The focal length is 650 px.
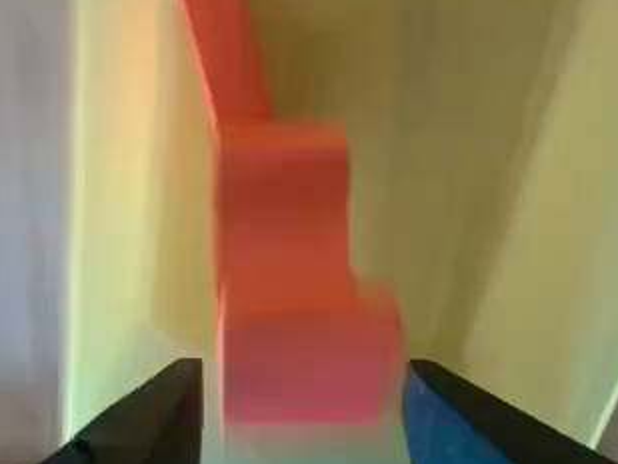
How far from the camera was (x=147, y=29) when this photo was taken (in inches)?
6.97

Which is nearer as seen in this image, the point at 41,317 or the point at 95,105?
the point at 95,105

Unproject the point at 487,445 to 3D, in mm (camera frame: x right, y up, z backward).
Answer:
(21, -25, -77)

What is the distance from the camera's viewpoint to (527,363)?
228 millimetres

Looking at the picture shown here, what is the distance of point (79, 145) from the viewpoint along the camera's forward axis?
188 millimetres

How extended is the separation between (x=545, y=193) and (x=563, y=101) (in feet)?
0.090

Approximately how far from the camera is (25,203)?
19.4 centimetres

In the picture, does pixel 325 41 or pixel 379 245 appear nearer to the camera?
pixel 325 41

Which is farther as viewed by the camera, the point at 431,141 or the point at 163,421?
the point at 431,141

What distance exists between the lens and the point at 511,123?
194 millimetres

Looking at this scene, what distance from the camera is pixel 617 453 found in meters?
0.247

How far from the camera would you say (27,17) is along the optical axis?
174 millimetres

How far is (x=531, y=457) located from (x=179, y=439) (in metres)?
0.041

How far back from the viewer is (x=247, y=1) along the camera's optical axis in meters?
0.176

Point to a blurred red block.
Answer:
(307,363)

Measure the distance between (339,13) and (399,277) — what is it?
0.082 m

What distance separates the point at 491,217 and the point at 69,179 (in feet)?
0.424

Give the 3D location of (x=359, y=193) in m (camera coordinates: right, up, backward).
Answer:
(0.014, 0.011, -0.199)
